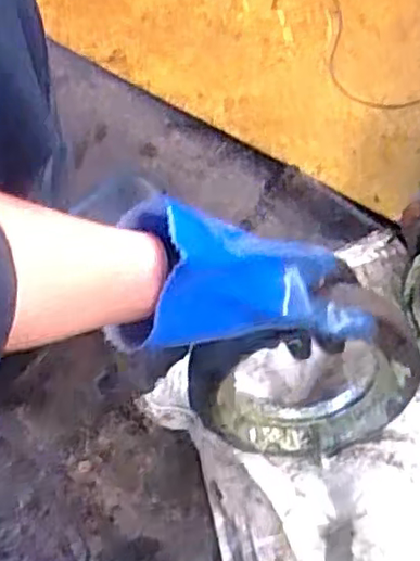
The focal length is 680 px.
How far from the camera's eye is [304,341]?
59.5 cm

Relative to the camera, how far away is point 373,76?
783 millimetres

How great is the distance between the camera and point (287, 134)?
30.01 inches

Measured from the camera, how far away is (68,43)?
0.82 meters

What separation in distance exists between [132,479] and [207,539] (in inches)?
3.43

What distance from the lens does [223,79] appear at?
781 millimetres

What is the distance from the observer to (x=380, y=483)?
0.66 m

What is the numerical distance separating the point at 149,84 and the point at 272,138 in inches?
6.50

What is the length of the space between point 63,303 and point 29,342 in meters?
0.03

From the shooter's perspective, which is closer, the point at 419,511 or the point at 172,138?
the point at 419,511

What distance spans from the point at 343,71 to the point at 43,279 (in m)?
0.54

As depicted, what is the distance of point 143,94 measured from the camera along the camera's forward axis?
792 millimetres

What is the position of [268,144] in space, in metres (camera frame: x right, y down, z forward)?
(0.068, -0.156, 0.766)

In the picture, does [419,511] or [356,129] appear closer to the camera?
[419,511]

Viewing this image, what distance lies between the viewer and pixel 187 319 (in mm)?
471

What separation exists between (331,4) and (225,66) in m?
0.17

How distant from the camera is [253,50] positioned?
78.5 centimetres

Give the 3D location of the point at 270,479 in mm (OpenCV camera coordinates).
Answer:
(56, 173, 655)

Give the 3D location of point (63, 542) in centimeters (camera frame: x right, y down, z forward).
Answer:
(-12.9, 22.7, 67.6)

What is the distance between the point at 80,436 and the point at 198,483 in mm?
121
